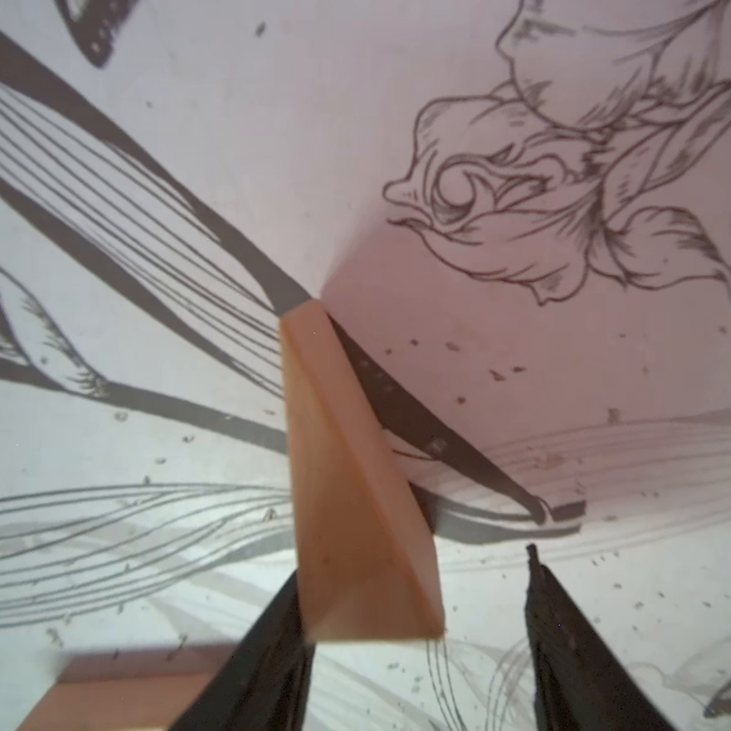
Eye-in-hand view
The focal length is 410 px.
Gripper-to-tan wedge at 351,505 alignment offset, please. Reply in plain English.
Roughly 0.013 meters to the left and 0.034 meters up.

